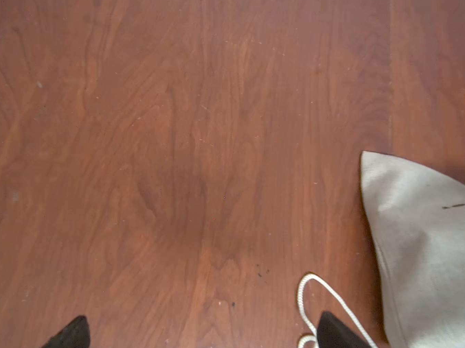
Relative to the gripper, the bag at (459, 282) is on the right.
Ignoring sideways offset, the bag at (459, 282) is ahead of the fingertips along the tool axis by 56 mm.
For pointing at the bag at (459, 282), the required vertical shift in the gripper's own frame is down.
